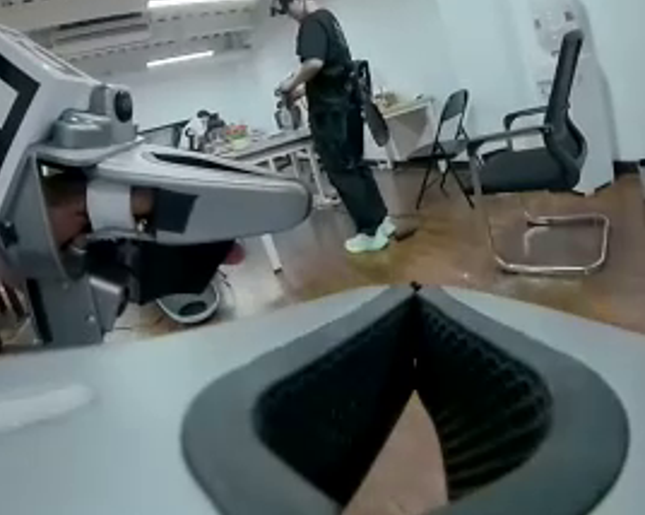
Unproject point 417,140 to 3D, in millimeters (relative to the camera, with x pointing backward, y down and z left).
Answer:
(-3086, -1024, -839)

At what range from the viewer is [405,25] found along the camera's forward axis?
100.75 inches

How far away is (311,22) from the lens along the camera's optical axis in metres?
1.577

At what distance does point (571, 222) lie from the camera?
1531 millimetres

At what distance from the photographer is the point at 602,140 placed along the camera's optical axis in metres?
1.579

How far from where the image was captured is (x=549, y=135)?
101.9cm

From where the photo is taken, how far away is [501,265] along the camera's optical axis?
56.83 inches

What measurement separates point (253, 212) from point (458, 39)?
2.461 meters

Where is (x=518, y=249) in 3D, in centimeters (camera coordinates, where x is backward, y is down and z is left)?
(-155.0, 0.6, -88.5)

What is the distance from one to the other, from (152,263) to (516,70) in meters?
2.357

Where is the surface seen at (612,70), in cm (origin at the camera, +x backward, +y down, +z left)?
(-140.7, -93.9, -160.6)

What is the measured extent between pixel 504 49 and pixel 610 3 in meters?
0.707

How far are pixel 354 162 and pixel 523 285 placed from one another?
3.676 feet

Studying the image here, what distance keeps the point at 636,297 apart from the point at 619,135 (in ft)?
4.104

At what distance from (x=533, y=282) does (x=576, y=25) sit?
1.395m

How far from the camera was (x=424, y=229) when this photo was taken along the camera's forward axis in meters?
2.154

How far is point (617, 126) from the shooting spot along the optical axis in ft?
5.135

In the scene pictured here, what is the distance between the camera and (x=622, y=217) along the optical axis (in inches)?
53.16
